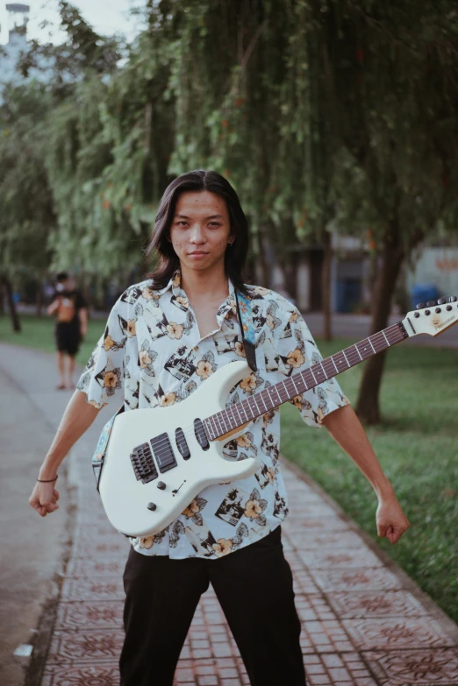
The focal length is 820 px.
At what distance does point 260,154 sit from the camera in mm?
5723

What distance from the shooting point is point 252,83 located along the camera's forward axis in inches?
205

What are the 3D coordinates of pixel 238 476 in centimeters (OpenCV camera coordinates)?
(3, 38, 232)

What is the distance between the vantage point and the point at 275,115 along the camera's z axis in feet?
17.9

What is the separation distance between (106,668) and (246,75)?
3.51 metres

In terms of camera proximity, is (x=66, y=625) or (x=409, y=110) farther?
(x=409, y=110)

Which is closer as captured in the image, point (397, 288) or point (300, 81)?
point (300, 81)

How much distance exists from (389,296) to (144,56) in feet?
13.5

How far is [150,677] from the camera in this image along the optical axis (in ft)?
8.14

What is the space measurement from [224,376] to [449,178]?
399 centimetres

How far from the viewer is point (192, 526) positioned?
2.42m

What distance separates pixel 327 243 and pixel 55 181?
10.1 metres

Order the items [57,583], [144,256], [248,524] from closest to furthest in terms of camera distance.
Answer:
[248,524], [144,256], [57,583]

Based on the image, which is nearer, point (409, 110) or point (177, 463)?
point (177, 463)

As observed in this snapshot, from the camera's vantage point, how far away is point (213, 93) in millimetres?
5293

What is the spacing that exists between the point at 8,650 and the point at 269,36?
3627mm

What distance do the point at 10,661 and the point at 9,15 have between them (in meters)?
3.46

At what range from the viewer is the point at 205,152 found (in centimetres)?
600

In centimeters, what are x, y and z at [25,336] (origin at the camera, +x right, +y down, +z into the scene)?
(-731, -22, 2964)

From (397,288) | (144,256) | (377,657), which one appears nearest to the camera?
(144,256)

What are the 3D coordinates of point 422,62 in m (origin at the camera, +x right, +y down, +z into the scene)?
(1.11, -1.60, 4.70)

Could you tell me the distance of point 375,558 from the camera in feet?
16.1

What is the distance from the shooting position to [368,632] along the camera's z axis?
385cm
